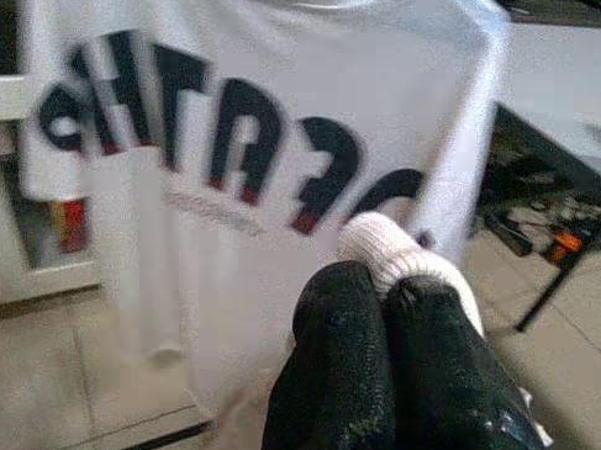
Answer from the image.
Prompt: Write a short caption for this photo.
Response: A gripper reaches toward a hanging white shirt with dark lettering.

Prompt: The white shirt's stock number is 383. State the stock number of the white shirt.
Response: 383

Prompt: Along the viewing direction, how far away is the spot at pixel column 59, row 237?
Response: 98.3 centimetres

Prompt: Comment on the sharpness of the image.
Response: Blurry and grainy

Prompt: How far off is the cloth @ column 394, row 244 from whoever took this picture?
Response: 9.0 centimetres

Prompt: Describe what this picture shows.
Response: A white shirt with large dark lettering hangs in front of a black gripper with a whitish ribbed covering at its tip, with a tiled floor and a table in the background.

